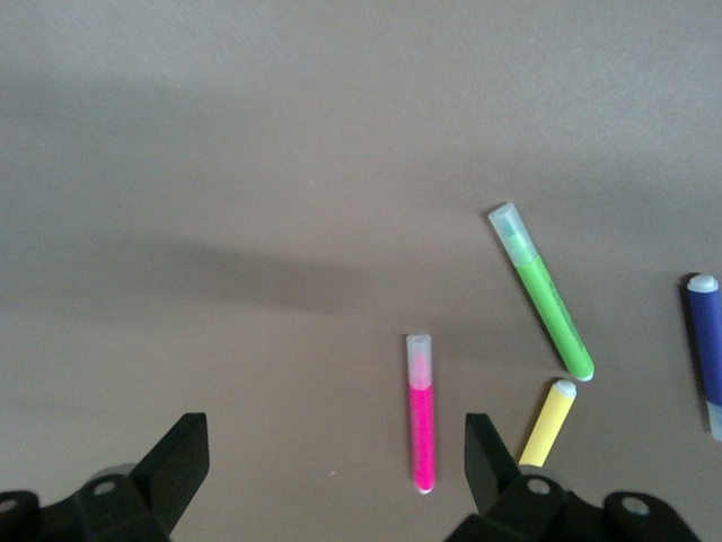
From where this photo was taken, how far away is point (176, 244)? 27.3 centimetres or so.
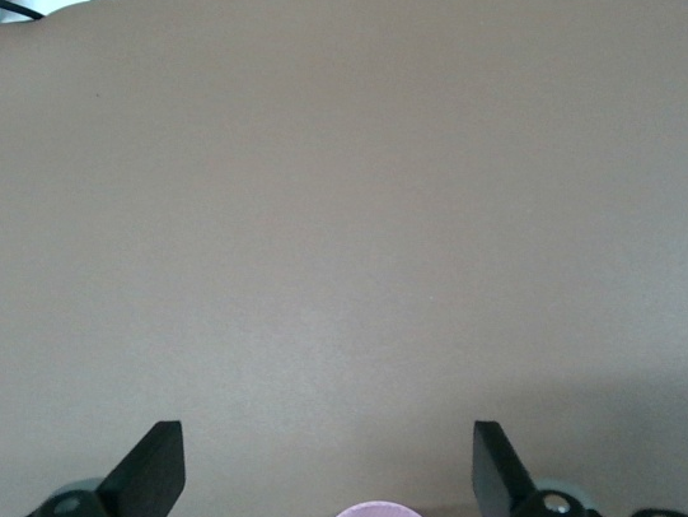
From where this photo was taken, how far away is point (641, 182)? 30.4 centimetres or so.
